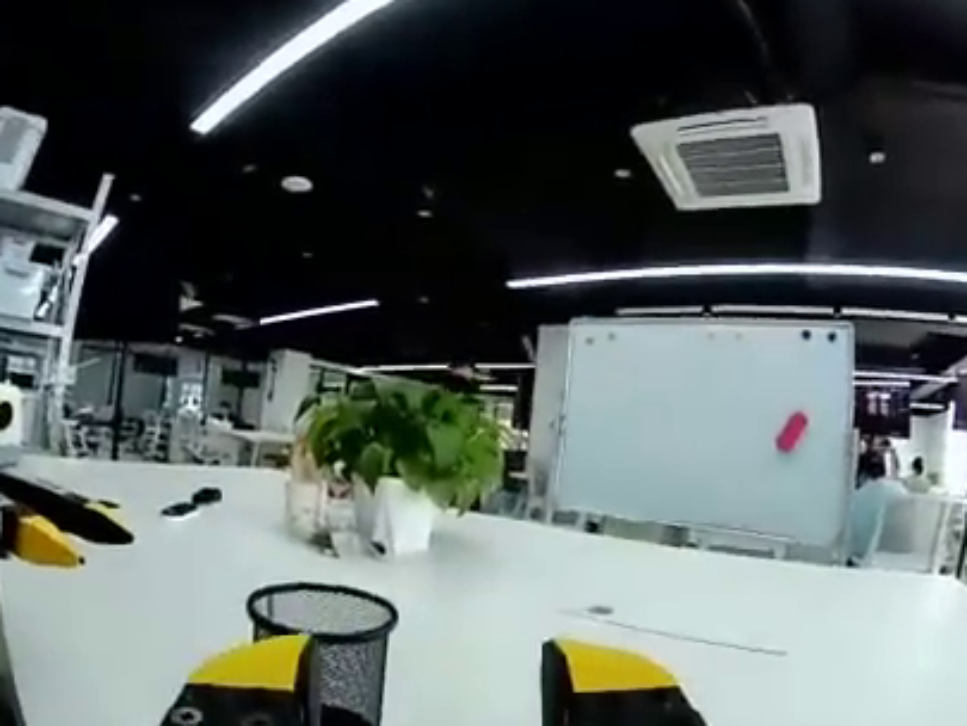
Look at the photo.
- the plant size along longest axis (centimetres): 37.3
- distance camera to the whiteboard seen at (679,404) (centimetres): 129.6
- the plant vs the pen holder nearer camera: pen holder
